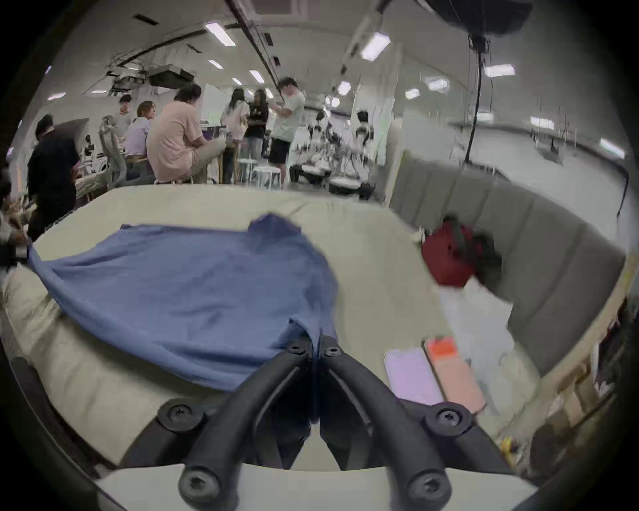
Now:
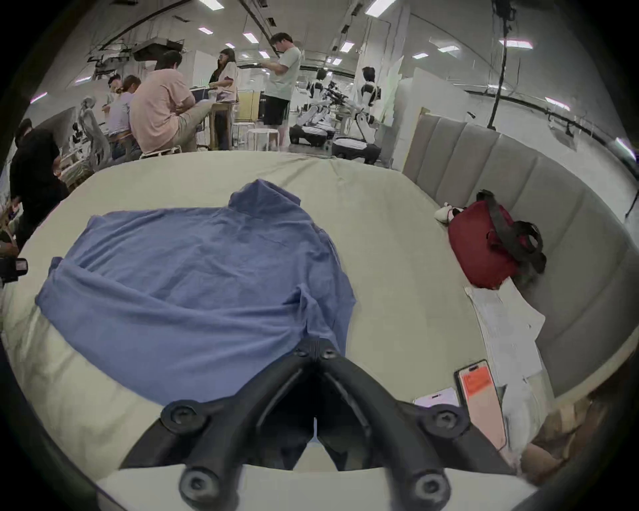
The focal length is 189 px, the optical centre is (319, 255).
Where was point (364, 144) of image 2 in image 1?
[359, 182]
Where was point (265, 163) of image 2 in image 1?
[270, 199]
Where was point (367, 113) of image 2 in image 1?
[361, 153]
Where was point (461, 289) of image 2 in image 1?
[429, 291]
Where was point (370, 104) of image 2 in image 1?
[364, 144]
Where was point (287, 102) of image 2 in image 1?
[289, 144]
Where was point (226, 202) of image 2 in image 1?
[240, 226]
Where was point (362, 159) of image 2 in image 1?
[356, 196]
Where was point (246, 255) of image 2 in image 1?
[263, 263]
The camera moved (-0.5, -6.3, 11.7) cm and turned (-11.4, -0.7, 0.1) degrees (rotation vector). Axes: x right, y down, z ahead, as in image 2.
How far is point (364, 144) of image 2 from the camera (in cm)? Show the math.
Same point in image 1: (359, 182)
Lens distortion: too large to triangulate
Depth by eye ≈ 238.9 cm
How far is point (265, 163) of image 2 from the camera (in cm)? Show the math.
Same point in image 1: (270, 199)
Lens distortion: too large to triangulate
Depth by eye ≈ 62.9 cm
